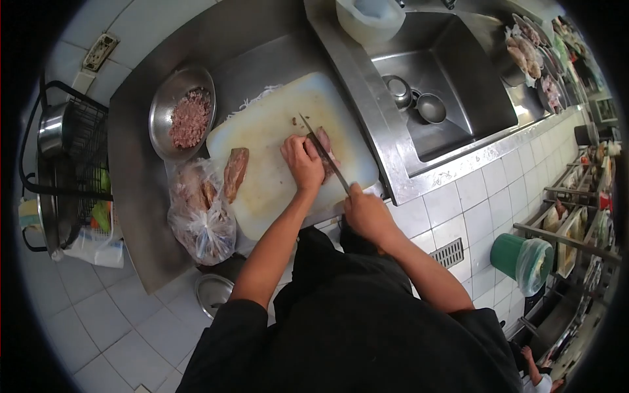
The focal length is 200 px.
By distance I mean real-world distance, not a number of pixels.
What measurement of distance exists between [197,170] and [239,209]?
0.16 m

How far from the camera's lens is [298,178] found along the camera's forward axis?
1.435ft

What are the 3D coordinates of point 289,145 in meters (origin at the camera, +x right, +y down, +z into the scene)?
(-0.069, -0.119, 0.426)

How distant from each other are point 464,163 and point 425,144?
37.3 centimetres

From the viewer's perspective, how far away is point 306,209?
1.370ft

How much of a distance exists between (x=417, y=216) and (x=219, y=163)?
4.001ft

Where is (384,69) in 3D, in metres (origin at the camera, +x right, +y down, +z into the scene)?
(0.275, -0.562, 0.697)

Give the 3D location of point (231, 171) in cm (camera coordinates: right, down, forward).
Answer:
(-22.0, -7.0, 46.0)

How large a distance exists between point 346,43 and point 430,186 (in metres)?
0.41

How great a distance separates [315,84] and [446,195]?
1171mm

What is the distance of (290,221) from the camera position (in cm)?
38.4

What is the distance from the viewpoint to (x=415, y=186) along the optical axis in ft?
1.38

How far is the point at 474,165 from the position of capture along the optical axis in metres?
0.40

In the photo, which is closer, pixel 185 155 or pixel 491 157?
pixel 491 157

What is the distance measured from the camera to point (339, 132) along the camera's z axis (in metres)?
0.48

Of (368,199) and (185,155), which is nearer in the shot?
(368,199)

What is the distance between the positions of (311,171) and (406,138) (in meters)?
0.24

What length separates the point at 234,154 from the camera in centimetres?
45.3

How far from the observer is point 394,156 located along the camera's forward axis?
0.42 meters

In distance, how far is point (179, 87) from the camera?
0.45m
